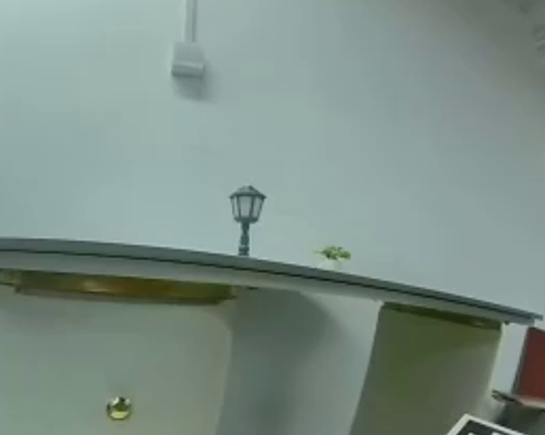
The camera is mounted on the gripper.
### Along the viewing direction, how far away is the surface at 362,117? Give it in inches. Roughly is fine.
Depth: 45 in.

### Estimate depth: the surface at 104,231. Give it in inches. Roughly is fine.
The camera is 30 in from the surface at 104,231.

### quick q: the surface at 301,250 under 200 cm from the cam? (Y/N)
Y

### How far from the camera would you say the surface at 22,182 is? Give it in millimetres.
Approximately 695 mm.

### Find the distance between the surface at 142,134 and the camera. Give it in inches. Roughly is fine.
33 in, roughly.

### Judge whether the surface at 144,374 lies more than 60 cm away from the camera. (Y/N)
N

